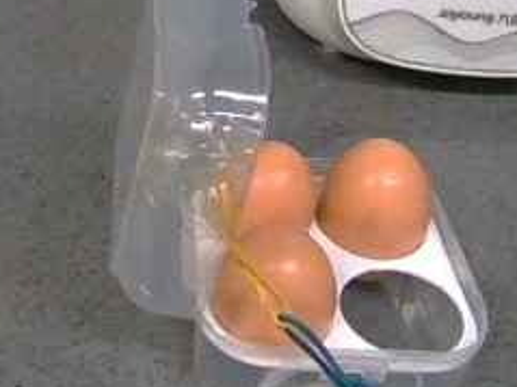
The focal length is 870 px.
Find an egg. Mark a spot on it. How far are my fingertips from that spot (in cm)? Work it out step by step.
Where the fingertips would meet: at (210, 264), depth ≈ 10.2 cm
Egg: at (375, 204), depth ≈ 30.8 cm
Ahead = object depth - fingertip depth = 30.8 - 10.2 = 20.6 cm
Right of the fingertips ≈ 7.7 cm
Down from the fingertips ≈ 2.2 cm
Distance = sqrt(ahead^2 + right^2 + down^2) = sqrt(20.6^2 + 7.7^2 + 2.2^2) = 22.1 cm
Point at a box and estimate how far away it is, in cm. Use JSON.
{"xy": [407, 334], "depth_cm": 29.1}
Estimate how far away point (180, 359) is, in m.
0.309
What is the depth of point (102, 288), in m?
0.337
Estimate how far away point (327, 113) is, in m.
0.458
